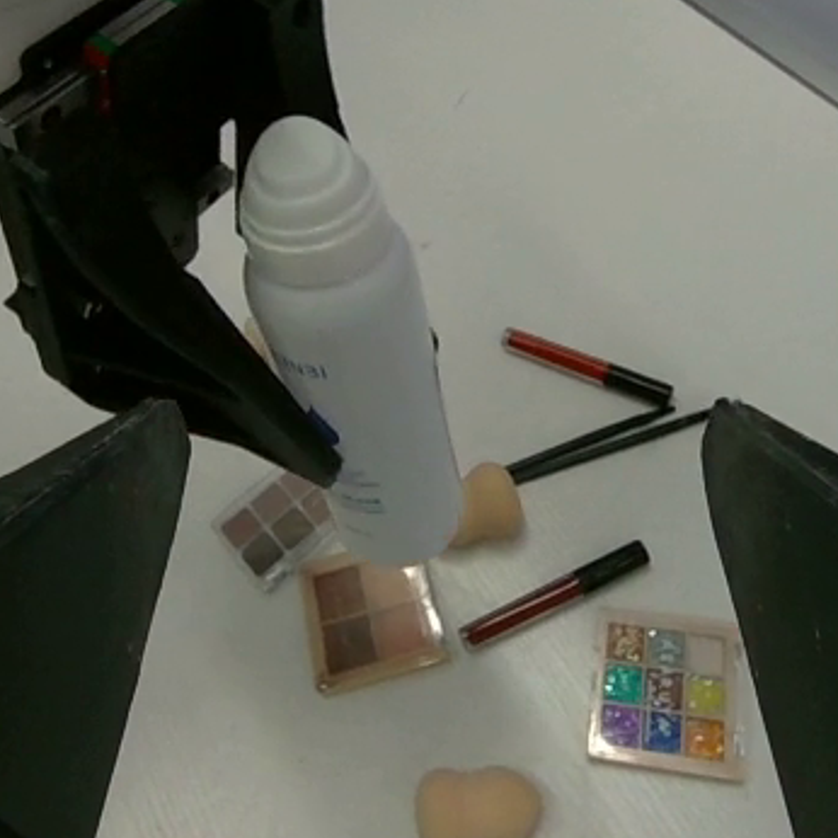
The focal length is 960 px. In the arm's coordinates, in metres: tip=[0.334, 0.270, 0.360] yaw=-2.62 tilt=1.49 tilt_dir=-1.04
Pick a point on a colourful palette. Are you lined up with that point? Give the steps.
Colourful palette: pixel (662, 696)
Going straight down, the gripper lands at: (546, 790)
Offset right in the image ~ 0.056 m
Offset up in the image ~ 0.038 m
Image right, in the arm's axes = (cos(yaw), sin(yaw)) = (cos(-2.62), sin(-2.62)) = (-0.867, -0.498)
Image up, in the arm's axes = (-sin(yaw), cos(yaw)) = (0.498, -0.867)
Move = offset right * image right + offset up * image up = 0.056 * (-0.867, -0.498) + 0.038 * (0.498, -0.867) = (-0.030, -0.061) m
Target = tip + move = (0.334, 0.270) + (-0.030, -0.061) = (0.304, 0.209) m
Length of the move = sqrt((-0.030)**2 + (-0.061)**2) = 0.068 m
Lined up (within 0.02 m)? 0.068 >= 0.02, so no
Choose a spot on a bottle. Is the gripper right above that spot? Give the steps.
Bottle: pixel (357, 342)
Going straight down, the gripper lands at: (546, 790)
Offset right in the image ~ -0.029 m
Offset up in the image ~ 0.054 m
Image right, in the arm's axes = (cos(yaw), sin(yaw)) = (cos(-2.62), sin(-2.62)) = (-0.867, -0.498)
Image up, in the arm's axes = (-sin(yaw), cos(yaw)) = (0.498, -0.867)
Move = offset right * image right + offset up * image up = -0.029 * (-0.867, -0.498) + 0.054 * (0.498, -0.867) = (0.052, -0.032) m
Target = tip + move = (0.334, 0.270) + (0.052, -0.032) = (0.386, 0.238) m
Length of the move = sqrt(0.052**2 + (-0.032)**2) = 0.061 m
Lined up (within 0.02 m)? 0.061 >= 0.02, so no
